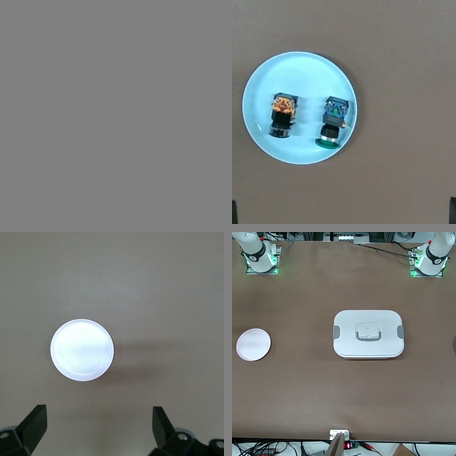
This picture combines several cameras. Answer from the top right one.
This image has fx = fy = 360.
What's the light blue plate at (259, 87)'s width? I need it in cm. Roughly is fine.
19 centimeters
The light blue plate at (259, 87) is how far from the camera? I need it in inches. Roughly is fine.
23 inches
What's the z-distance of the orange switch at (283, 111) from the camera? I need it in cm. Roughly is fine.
56 centimeters
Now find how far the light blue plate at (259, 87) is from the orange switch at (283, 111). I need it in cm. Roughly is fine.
6 centimeters
